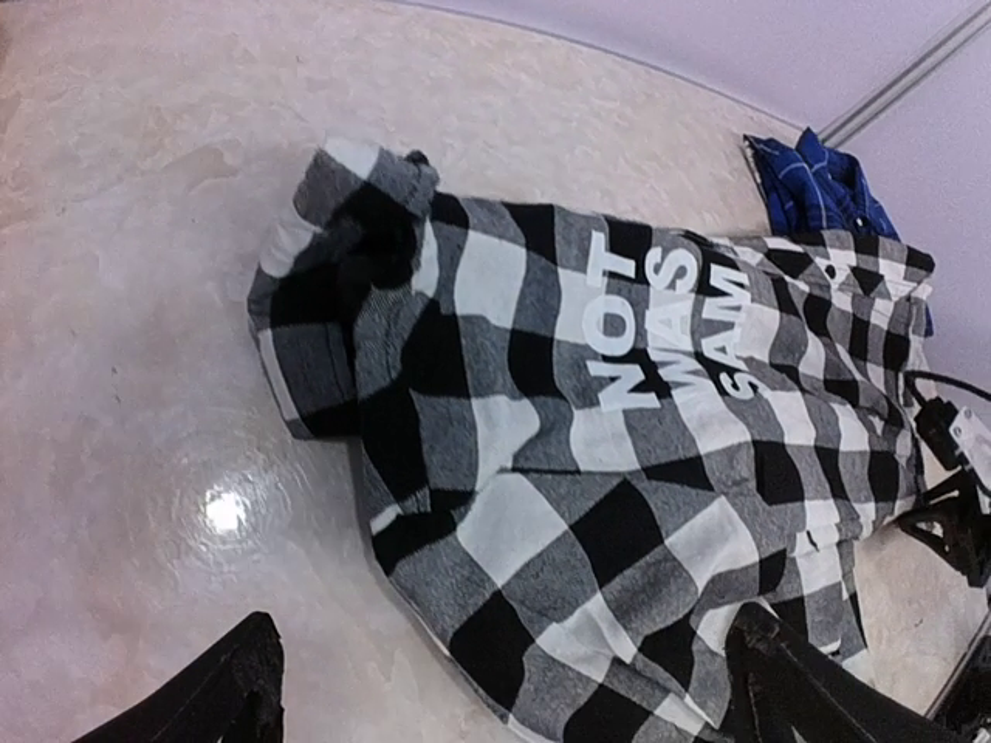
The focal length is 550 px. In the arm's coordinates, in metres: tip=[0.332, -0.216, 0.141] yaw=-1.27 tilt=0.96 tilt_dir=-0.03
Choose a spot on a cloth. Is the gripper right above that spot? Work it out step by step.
Cloth: at (635, 429)
Where the gripper would land: (364, 623)
Error right in the image ≈ 0.127 m
Error up in the image ≈ 0.093 m
Image right, in the arm's axes = (cos(yaw), sin(yaw)) = (cos(-1.27), sin(-1.27)) = (0.296, -0.955)
Image up, in the arm's axes = (-sin(yaw), cos(yaw)) = (0.955, 0.296)
Move = error right × image right + error up × image up = 0.127 × (0.296, -0.955) + 0.093 × (0.955, 0.296) = (0.126, -0.094) m
Target = tip + move = (0.332, -0.216) + (0.126, -0.094) = (0.458, -0.310) m
Distance to move = √(0.126² + (-0.094)²) = 0.157 m
Lined up (within 0.02 m)? 0.157 ≥ 0.02, so no
